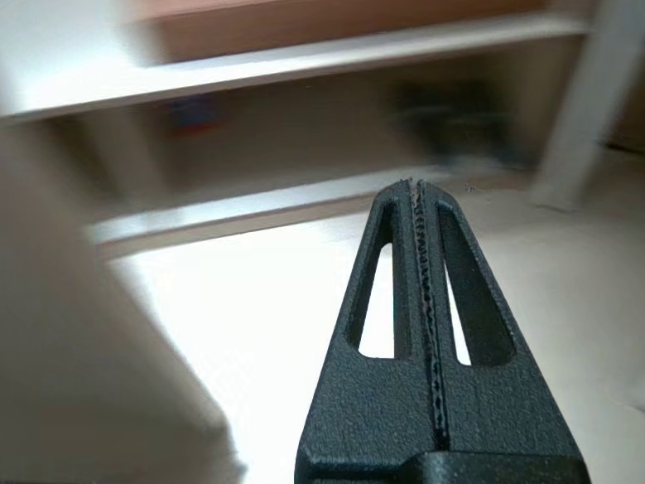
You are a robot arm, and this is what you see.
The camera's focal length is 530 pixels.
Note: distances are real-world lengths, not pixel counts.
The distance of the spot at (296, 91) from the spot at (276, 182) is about 10.5 inches.
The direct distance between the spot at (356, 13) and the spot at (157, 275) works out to 26.2 inches.
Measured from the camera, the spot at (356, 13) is 32.3 inches away.
